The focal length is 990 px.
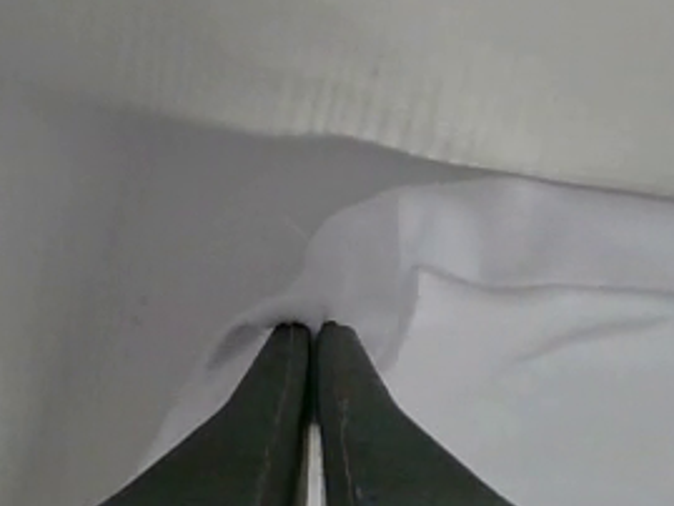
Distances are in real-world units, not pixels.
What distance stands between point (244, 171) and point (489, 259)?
0.199 ft

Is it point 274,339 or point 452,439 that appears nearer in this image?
point 274,339

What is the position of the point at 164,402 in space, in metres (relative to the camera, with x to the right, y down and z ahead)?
(-0.040, 0.034, 0.226)

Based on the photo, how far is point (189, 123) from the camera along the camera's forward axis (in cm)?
21.2

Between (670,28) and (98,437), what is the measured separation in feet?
0.532

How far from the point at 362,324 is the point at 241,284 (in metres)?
0.029

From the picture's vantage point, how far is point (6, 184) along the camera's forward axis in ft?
0.684

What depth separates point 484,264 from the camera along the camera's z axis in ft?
0.754

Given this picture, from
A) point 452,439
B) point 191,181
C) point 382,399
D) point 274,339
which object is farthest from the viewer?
point 452,439

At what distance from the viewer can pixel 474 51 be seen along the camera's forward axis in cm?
22.0

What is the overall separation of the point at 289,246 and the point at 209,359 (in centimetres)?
3.2

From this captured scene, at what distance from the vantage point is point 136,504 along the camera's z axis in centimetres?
8.1

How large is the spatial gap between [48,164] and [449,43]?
91 millimetres

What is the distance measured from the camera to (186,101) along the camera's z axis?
0.211 m

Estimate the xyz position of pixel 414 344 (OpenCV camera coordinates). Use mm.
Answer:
(18, 21, 232)

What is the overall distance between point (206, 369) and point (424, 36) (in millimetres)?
90

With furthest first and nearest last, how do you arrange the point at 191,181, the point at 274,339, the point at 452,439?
the point at 452,439 > the point at 191,181 > the point at 274,339

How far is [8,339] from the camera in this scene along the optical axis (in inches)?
8.53

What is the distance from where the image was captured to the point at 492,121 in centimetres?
22.4

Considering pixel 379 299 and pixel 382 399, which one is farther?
pixel 379 299

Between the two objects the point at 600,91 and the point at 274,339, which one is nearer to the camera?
the point at 274,339

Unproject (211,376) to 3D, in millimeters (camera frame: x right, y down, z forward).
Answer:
(-29, 28, 226)

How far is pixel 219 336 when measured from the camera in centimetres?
22.4
